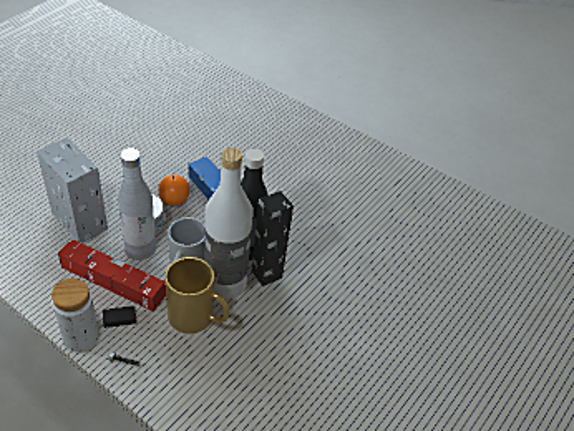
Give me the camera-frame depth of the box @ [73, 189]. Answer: About 1079 mm.
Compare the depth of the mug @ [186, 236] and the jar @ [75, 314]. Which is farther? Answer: The mug.
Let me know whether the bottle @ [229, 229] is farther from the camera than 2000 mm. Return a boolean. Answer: False
